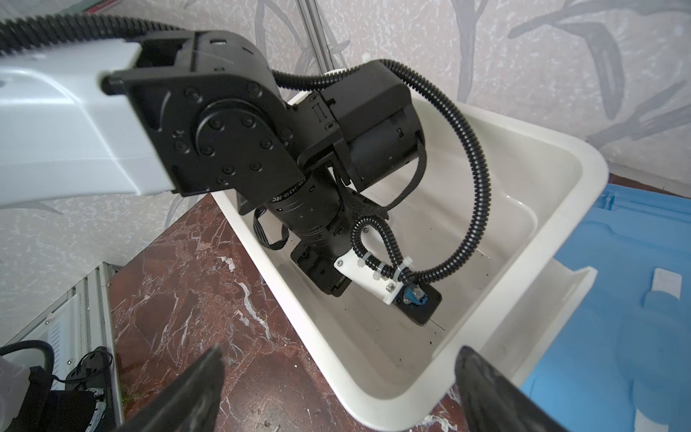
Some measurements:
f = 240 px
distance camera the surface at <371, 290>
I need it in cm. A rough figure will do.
The depth is 22cm.
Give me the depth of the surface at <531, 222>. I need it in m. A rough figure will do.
Looks like 0.23m.
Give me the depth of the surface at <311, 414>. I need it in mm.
Estimated at 290mm.
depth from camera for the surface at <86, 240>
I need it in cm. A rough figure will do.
Around 54cm.
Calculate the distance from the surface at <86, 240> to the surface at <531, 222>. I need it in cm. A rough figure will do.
About 80cm.
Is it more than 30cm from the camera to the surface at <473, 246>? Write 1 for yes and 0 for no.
0
